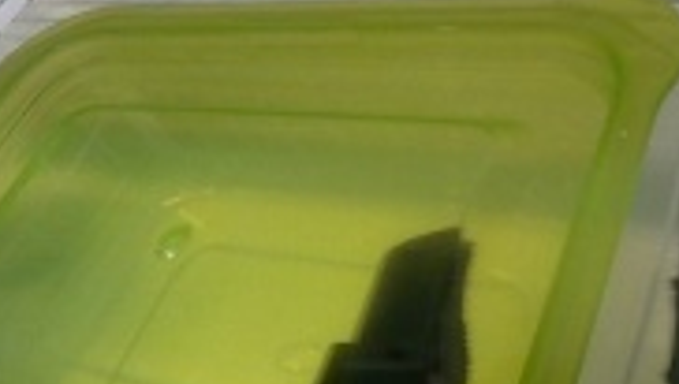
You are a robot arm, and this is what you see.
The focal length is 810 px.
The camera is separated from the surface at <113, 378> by 18.0 cm.
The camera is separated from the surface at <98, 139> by 20.4 cm.
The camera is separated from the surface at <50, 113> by 20.2 cm.
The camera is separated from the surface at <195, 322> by 18.0 cm.
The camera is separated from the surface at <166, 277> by 18.6 cm.
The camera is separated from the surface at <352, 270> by 17.6 cm.
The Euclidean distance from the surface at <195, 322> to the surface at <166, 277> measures 1.3 cm.
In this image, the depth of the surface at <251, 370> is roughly 17.2 cm.
